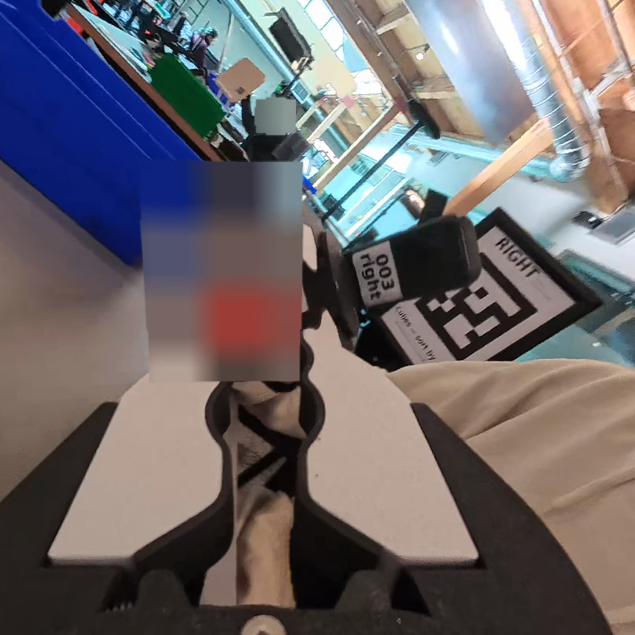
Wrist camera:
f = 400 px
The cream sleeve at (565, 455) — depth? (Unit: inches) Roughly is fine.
14 inches

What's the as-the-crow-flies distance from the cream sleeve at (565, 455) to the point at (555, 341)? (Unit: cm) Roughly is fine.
463 centimetres

